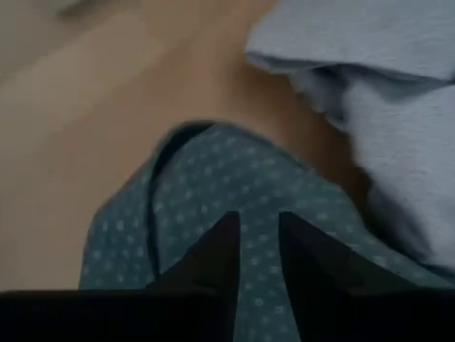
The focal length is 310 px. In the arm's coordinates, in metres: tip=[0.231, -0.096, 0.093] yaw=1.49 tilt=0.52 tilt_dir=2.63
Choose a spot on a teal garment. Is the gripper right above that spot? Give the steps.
Teal garment: at (215, 171)
Where the gripper would land: (214, 220)
Gap right in the picture ~ -0.009 m
Gap up in the picture ~ 0.025 m
Picture right, in the arm's axes = (cos(yaw), sin(yaw)) = (cos(1.49), sin(1.49)) = (0.081, 0.997)
Picture up, in the arm's axes = (-sin(yaw), cos(yaw)) = (-0.997, 0.081)
Move = gap right * picture right + gap up * picture up = -0.009 * (0.081, 0.997) + 0.025 * (-0.997, 0.081) = (-0.026, -0.007) m
Target = tip + move = (0.231, -0.096) + (-0.026, -0.007) = (0.205, -0.103) m
Length of the move = sqrt((-0.026)**2 + (-0.007)**2) = 0.027 m
Lined up (within 0.02 m)? 0.027 >= 0.02, so no
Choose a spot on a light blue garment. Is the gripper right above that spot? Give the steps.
Light blue garment: at (411, 67)
Where the gripper would land: (214, 220)
Gap right in the picture ~ 0.082 m
Gap up in the picture ~ 0.075 m
Picture right, in the arm's axes = (cos(yaw), sin(yaw)) = (cos(1.49), sin(1.49)) = (0.081, 0.997)
Picture up, in the arm's axes = (-sin(yaw), cos(yaw)) = (-0.997, 0.081)
Move = gap right * picture right + gap up * picture up = 0.082 * (0.081, 0.997) + 0.075 * (-0.997, 0.081) = (-0.068, 0.088) m
Target = tip + move = (0.231, -0.096) + (-0.068, 0.088) = (0.163, -0.008) m
Length of the move = sqrt((-0.068)**2 + 0.088**2) = 0.111 m
Lined up (within 0.02 m)? 0.111 >= 0.02, so no
